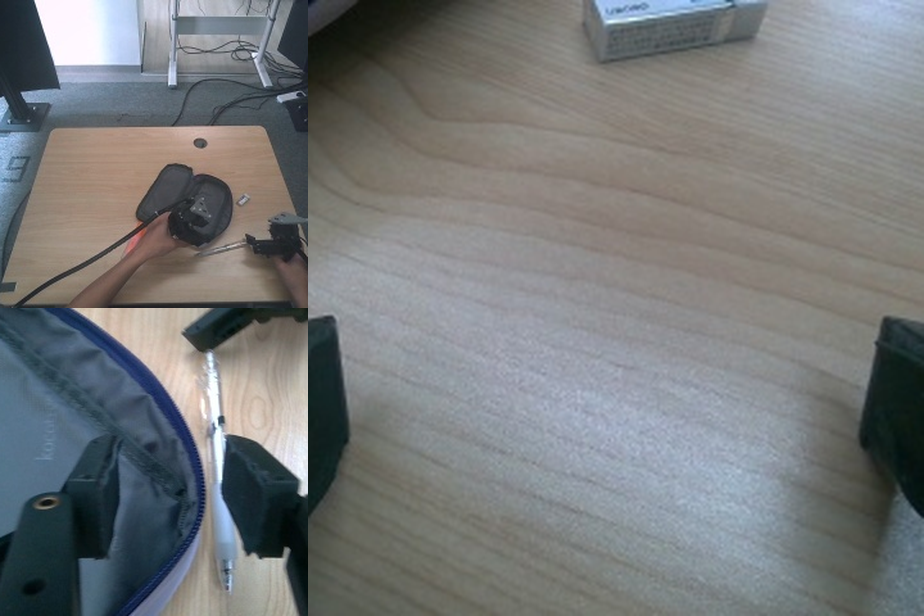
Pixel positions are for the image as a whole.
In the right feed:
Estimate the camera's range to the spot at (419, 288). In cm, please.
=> 10.8
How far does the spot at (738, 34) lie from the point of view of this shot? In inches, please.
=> 5.8
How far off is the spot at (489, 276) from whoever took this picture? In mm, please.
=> 110
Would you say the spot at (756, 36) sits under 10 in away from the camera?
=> Yes.
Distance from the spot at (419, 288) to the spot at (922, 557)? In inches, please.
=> 3.9
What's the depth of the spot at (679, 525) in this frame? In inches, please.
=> 3.7
